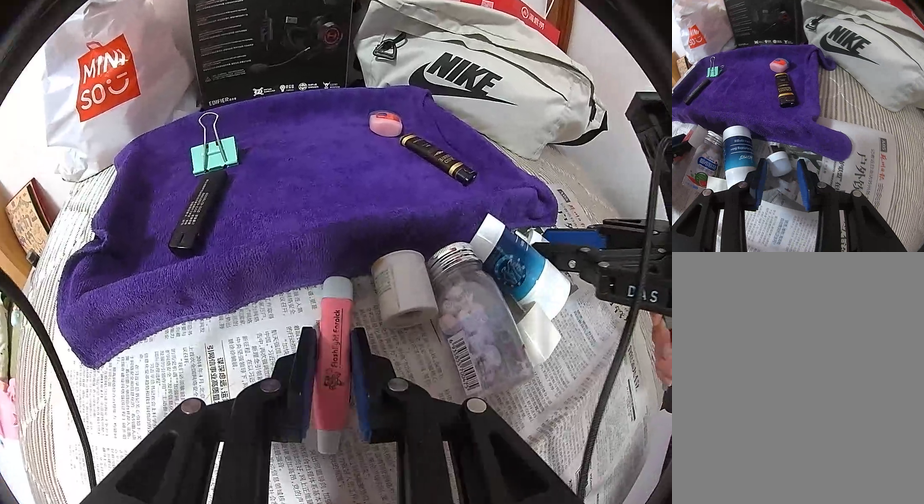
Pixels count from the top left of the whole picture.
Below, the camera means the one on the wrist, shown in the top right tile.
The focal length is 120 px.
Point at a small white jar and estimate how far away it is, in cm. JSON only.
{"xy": [779, 163], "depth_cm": 11.5}
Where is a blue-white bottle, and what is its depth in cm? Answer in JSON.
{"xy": [739, 153], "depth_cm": 11.4}
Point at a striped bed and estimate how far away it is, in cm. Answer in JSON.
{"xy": [856, 104], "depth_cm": 17.0}
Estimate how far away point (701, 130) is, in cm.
14.3
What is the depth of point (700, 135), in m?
0.140
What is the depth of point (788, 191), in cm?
12.1
